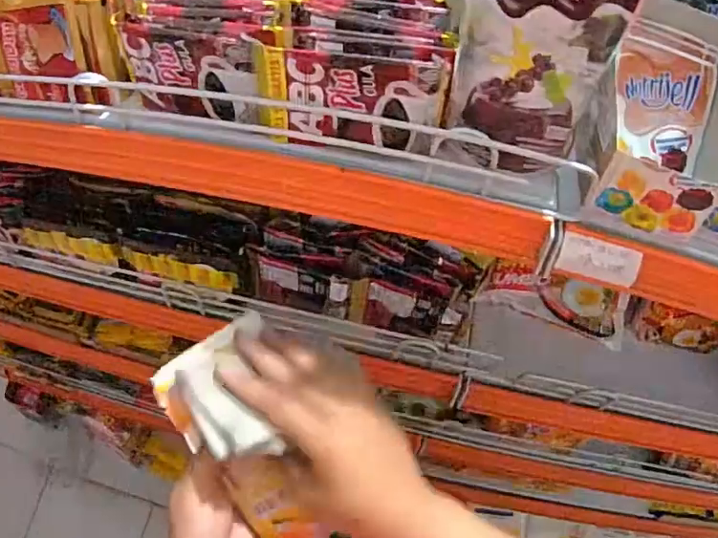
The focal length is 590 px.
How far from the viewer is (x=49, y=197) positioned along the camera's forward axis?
529mm

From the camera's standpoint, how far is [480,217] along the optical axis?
1.193 ft

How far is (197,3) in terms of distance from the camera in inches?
12.84

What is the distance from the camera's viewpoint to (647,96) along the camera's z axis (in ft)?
1.105

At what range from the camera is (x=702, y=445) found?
0.628m

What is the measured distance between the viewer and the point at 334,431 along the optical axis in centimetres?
34.4

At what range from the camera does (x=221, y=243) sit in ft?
1.751

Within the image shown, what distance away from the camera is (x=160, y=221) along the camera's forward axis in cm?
52.7
